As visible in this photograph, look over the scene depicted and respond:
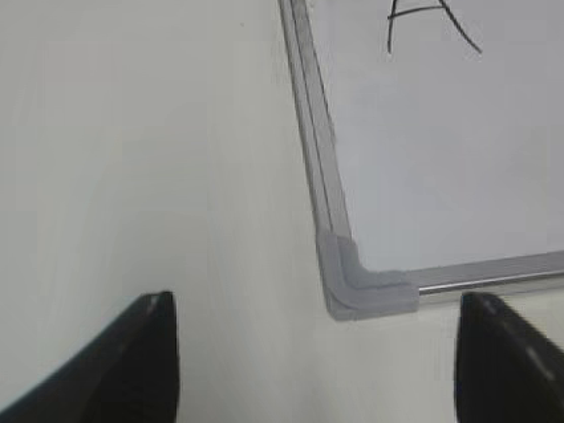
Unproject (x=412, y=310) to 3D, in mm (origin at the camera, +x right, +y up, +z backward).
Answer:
(68, -52, -346)

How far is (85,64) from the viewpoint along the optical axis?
45.4 centimetres

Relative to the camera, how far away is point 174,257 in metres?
0.373

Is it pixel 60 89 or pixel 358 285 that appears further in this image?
pixel 60 89

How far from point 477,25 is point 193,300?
0.877 feet

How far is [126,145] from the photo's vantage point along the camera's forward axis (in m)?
0.416

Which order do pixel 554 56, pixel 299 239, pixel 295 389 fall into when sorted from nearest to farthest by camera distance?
pixel 295 389 → pixel 299 239 → pixel 554 56

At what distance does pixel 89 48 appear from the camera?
1.517 feet

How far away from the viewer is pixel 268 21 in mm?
466

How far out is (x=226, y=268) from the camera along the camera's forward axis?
367mm

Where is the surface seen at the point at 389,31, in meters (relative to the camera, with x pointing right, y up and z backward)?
(0.075, 0.125, -0.445)

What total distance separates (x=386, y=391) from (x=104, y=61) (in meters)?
0.291

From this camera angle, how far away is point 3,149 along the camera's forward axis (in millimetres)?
420

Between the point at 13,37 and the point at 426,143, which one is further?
the point at 13,37

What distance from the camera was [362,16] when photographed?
0.455 meters

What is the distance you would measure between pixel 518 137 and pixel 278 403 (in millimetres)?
211

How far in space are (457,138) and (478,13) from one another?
11.2cm

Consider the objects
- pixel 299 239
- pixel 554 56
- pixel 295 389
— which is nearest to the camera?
pixel 295 389

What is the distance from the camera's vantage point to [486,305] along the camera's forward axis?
4.37 inches

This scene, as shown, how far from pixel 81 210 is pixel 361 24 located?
0.740ft

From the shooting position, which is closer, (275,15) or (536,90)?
(536,90)

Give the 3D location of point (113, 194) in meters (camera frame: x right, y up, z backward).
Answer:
(-0.102, 0.011, -0.397)

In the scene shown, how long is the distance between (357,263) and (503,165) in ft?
0.358
